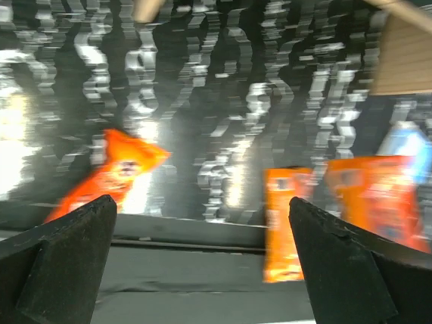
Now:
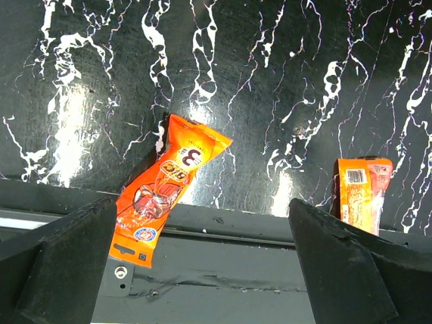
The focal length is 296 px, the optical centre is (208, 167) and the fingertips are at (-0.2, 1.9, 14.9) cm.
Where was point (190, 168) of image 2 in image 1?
[129, 179]
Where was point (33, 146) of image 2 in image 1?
out of view
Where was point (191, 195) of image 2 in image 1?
[131, 205]
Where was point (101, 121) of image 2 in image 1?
[42, 134]
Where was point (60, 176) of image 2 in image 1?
out of view
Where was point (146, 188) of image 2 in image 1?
[83, 199]
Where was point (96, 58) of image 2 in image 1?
[38, 74]
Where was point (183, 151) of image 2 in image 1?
[122, 163]
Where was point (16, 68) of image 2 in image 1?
out of view
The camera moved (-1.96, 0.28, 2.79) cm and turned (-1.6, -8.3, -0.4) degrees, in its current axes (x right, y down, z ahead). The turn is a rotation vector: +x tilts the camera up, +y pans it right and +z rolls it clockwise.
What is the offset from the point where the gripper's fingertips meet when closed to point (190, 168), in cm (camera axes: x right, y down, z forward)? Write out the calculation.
In image 1: (129, 179)
Lens distortion: small
With the camera's turn undone = (129, 179) rotated by (1.6, 8.3, 0.4) degrees = (174, 170)
Parallax in x = 174 − 190 = -16 px
Pixels from centre = 174 − 208 = -34 px
Depth = (focal length × move right − pixels from centre × move ahead) ÷ parallax = (296 × (-1.96) − (-34) × 2.79) ÷ (-16) = (-580.16 − (-94.86)) ÷ (-16) = -485.3 ÷ (-16) = 30.3 cm
Right of the camera = (x − centre x) × depth ÷ focal length = (190 − 208) × 30.3 ÷ 296 = -1.8 cm
Down from the camera = (y − centre y) × depth ÷ focal length = (168 − 167) × 30.3 ÷ 296 = 0.1 cm
From the fingertips = (right, down, depth) − fingertips = (-1.8, 0.1, 30.3) − (-0.2, 1.9, 14.9) = (-1.6, -1.8, 15.4) cm
Would the fingertips close on that exact spot? no
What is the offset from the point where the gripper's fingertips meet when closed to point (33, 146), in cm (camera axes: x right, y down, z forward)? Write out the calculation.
In image 1: out of view, so can't triangulate
Depth by eye ≈ 30.2 cm
Right of the camera ≈ -18.0 cm
Down from the camera ≈ -2.2 cm
From the fingertips = (right, down, depth) − fingertips = (-18.0, -2.2, 30.2) − (-0.2, 1.9, 14.9) = (-17.8, -4.1, 15.3) cm
Would the fingertips close on that exact spot? no
